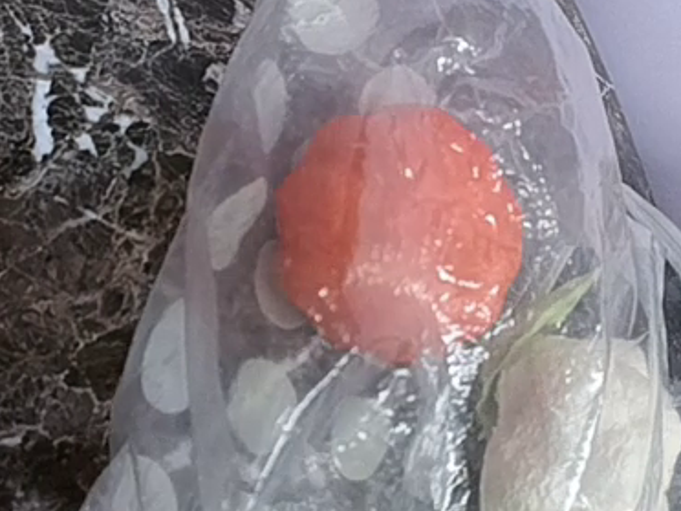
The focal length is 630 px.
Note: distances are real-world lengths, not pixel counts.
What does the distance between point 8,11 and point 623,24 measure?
774mm

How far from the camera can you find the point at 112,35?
18.1cm

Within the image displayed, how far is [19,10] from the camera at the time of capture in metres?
0.16

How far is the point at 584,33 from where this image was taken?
2.217 feet

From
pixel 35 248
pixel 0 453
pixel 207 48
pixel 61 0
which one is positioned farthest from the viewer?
pixel 207 48

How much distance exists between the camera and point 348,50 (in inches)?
7.26

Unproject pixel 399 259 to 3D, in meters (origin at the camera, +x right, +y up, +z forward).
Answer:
(0.015, -0.001, 0.162)

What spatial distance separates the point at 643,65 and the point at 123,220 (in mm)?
749

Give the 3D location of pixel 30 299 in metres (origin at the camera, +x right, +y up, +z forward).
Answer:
(-0.076, -0.011, 0.141)

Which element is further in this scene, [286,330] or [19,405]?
[286,330]

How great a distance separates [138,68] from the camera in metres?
0.18

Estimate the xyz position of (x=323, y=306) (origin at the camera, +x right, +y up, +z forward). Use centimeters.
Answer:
(-0.4, -1.3, 16.0)

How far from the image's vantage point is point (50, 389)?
13.8 centimetres

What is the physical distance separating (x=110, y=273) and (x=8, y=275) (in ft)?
0.10

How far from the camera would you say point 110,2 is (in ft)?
0.60

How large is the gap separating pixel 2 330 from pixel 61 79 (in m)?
0.07

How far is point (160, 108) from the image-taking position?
18.8 centimetres

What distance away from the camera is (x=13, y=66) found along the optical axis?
0.499ft

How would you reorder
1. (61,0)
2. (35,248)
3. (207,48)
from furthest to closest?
(207,48) > (61,0) > (35,248)

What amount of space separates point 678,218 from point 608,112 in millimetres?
188

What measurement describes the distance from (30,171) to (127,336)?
2.01 inches

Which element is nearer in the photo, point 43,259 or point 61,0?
point 43,259

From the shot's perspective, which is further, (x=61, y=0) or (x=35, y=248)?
(x=61, y=0)
